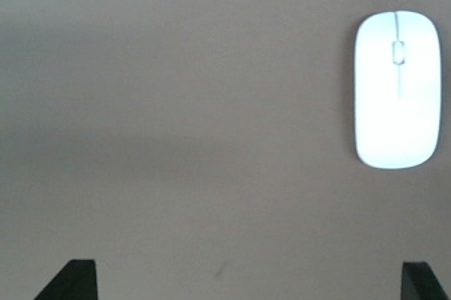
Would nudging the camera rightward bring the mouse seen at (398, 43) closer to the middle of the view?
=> yes
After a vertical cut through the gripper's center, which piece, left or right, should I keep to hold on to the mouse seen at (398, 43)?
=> right
